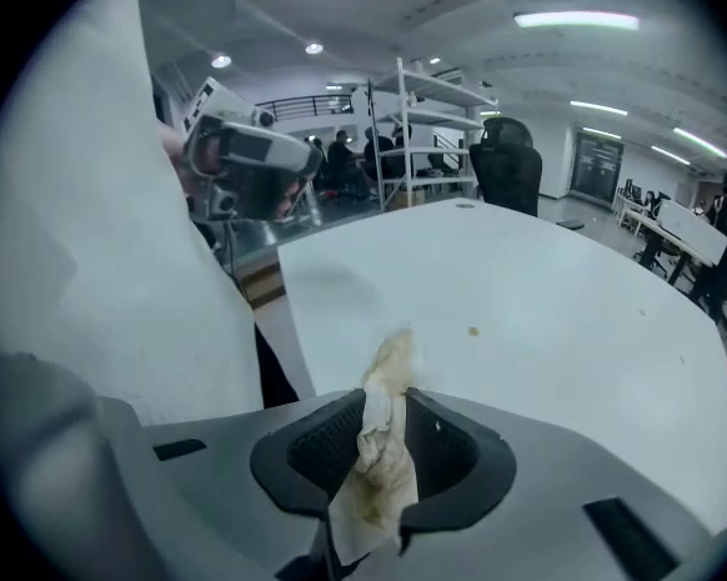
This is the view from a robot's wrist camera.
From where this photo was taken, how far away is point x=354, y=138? Around 325.4 cm.
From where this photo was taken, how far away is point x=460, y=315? Around 16.6 cm.
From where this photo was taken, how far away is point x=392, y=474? Around 7.9 cm.
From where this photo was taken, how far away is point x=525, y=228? Around 31.2 cm.
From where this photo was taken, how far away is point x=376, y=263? Around 27.6 cm.
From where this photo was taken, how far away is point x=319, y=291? Around 24.3 cm.
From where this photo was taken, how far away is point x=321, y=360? Around 15.8 cm.
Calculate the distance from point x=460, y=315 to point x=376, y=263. Around 14.7 cm.
